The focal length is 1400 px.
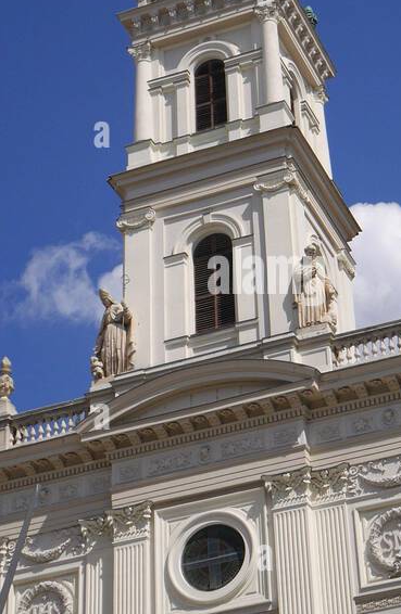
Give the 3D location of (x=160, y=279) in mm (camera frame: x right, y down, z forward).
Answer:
(-1049, -726, 36760)

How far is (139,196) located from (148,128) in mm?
2383

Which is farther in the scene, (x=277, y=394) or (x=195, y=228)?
(x=195, y=228)

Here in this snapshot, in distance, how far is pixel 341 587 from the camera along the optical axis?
1151 inches

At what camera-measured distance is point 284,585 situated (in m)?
29.5

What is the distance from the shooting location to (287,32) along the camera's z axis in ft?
135

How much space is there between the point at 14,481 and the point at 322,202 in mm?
11919

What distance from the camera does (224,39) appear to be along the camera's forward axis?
40.7m

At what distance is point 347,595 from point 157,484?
5.46 meters

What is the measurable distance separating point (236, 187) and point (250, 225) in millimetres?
1321

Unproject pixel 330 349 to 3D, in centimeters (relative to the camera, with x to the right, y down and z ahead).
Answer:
(303, 100, 3232)

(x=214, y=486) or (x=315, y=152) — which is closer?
(x=214, y=486)

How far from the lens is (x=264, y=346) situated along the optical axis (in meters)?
33.0

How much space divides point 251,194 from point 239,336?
4.36 meters

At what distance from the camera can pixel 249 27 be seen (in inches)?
1596

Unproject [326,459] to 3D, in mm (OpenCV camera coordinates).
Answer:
(2805, 3397, 30950)

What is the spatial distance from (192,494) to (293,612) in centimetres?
398

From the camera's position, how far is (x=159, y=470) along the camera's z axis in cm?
3234

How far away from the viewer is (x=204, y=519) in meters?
31.4

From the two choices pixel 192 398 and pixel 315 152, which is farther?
pixel 315 152

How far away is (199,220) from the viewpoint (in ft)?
122
